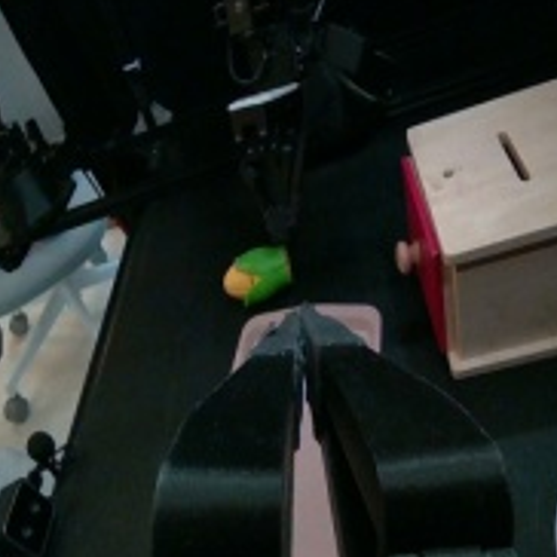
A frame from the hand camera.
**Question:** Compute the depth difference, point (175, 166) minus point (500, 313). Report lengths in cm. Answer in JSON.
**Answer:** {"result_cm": 37.6}

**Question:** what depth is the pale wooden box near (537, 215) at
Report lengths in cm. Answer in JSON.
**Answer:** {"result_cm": 34.3}

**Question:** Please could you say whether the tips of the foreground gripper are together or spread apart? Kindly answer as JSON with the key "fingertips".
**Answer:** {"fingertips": "together"}

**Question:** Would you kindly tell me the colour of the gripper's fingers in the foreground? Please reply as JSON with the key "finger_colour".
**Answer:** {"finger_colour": "black"}

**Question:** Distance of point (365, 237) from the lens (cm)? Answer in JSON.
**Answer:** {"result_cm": 57.0}

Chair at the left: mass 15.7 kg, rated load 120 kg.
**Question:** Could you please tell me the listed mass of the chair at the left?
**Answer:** The listed mass of the chair is 15.7 kg.

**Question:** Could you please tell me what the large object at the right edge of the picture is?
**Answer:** It is a pale wooden box with a slot in its top and a red front with a round knob.

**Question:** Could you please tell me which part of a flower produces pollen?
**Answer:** The anther

